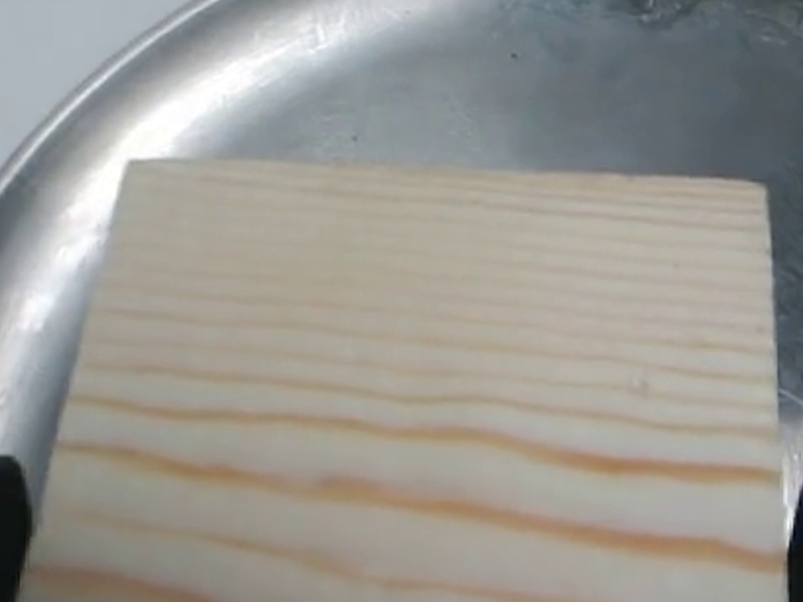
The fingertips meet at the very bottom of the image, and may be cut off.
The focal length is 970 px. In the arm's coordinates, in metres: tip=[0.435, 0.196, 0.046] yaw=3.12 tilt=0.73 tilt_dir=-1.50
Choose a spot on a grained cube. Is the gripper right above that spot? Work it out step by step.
Grained cube: pixel (420, 368)
Where the gripper would land: (410, 582)
Offset right in the picture ≈ 0.002 m
Offset up in the picture ≈ 0.020 m
Picture right, in the arm's axes = (cos(yaw), sin(yaw)) = (cos(3.12), sin(3.12)) = (-1.000, 0.022)
Picture up, in the arm's axes = (-sin(yaw), cos(yaw)) = (-0.022, -1.000)
Move = offset right × picture right + offset up × picture up = 0.002 × (-1.000, 0.022) + 0.020 × (-0.022, -1.000) = (-0.002, -0.020) m
Target = tip + move = (0.435, 0.196) + (-0.002, -0.020) = (0.433, 0.176) m
Distance to move = √((-0.002)² + (-0.020)²) = 0.02010 m
Lined up (within 0.02 m)? 0.02010 ≥ 0.02, so no
